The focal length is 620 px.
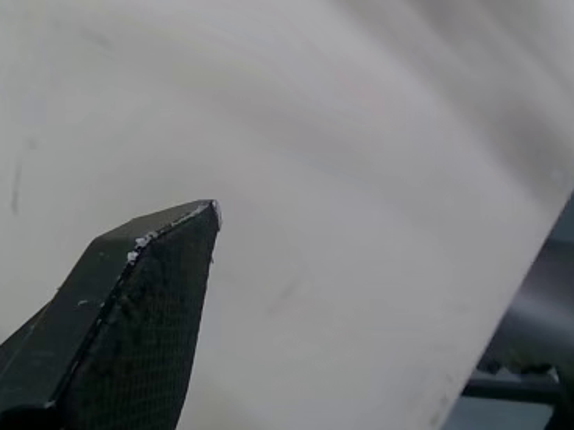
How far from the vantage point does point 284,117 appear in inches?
6.52

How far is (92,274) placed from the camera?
0.074 metres

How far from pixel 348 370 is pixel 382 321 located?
1.6 centimetres

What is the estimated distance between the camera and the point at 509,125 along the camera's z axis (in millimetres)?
200

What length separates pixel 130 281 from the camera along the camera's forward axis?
0.239 feet

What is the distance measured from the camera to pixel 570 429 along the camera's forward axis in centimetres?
33.9

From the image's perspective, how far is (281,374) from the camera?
0.440 feet

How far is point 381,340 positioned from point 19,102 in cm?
9.7

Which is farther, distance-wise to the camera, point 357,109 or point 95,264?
point 357,109

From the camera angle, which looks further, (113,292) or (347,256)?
(347,256)

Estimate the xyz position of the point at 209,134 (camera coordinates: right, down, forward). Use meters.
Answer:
(-0.018, -0.020, 0.154)

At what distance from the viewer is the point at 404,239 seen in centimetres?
16.4

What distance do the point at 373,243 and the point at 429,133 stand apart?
46mm

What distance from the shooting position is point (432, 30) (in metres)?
0.205

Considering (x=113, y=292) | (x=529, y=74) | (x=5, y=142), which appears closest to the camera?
(x=113, y=292)

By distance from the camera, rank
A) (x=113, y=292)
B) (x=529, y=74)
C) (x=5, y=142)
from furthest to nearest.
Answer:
(x=529, y=74), (x=5, y=142), (x=113, y=292)

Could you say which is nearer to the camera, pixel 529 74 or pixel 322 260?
pixel 322 260

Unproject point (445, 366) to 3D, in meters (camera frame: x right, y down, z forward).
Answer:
(0.040, 0.038, 0.152)

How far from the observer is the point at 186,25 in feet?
0.545

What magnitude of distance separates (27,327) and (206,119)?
94mm

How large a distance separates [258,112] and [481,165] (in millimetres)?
73

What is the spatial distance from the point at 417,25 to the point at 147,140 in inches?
4.16

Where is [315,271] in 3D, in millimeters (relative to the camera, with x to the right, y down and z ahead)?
(8, 14, 149)
